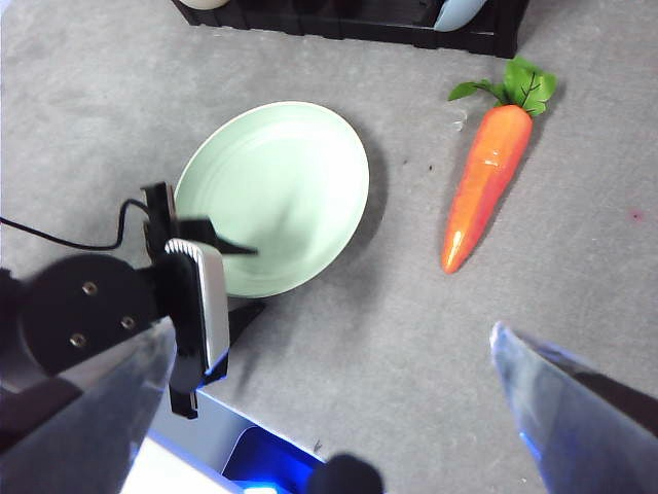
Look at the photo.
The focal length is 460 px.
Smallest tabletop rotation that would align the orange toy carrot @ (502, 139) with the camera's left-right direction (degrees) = 60
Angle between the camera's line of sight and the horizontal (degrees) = 61
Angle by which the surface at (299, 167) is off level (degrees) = 3
